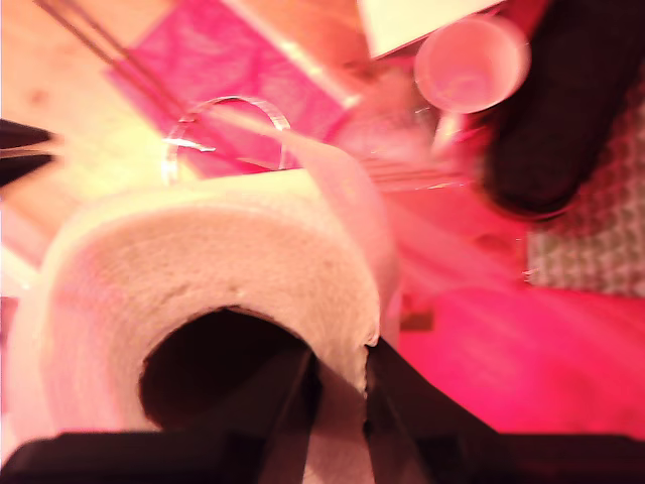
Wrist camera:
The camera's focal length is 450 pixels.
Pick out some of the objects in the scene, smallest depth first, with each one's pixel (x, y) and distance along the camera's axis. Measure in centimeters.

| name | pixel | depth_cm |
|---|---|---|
| checkered cloth | [599, 245] | 38.9 |
| white paper sheet | [388, 25] | 41.3 |
| pink plastic cup | [473, 64] | 42.5 |
| pink napkin | [204, 49] | 51.6 |
| wooden chopsticks | [80, 30] | 55.3 |

